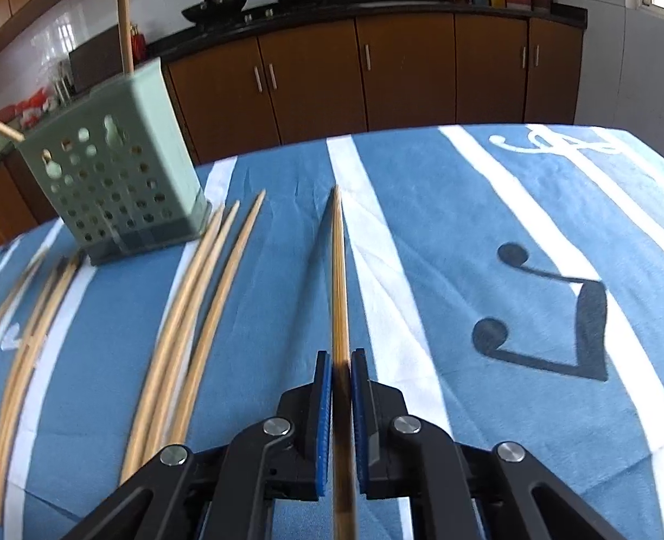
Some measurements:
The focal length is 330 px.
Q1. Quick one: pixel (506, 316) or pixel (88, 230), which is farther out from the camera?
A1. pixel (88, 230)

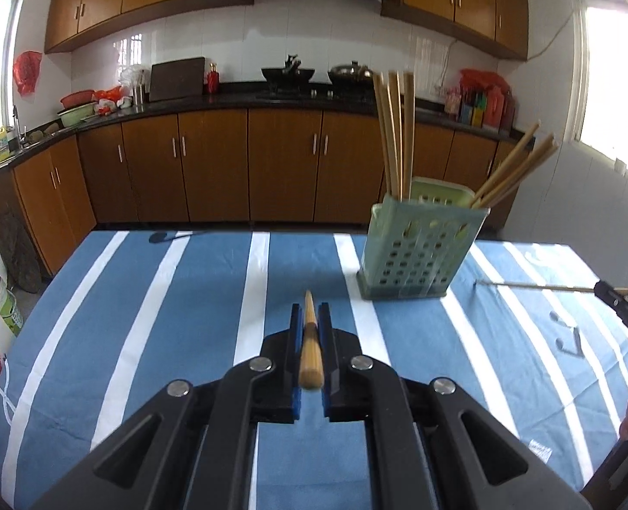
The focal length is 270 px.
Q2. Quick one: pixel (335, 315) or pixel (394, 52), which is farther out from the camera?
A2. pixel (394, 52)

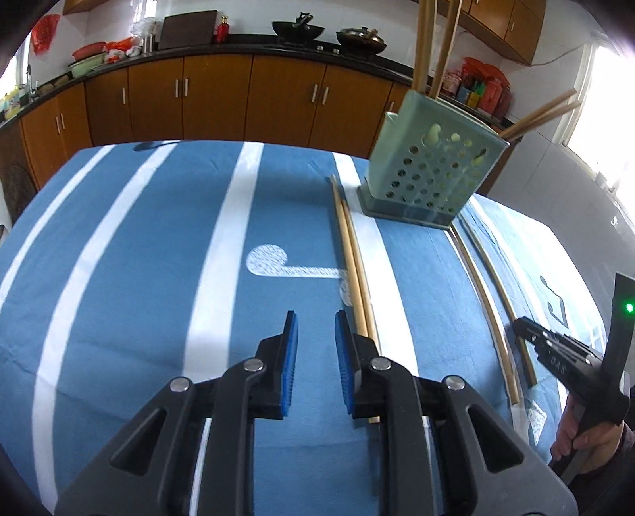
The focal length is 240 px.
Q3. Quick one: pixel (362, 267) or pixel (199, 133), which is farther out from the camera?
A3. pixel (199, 133)

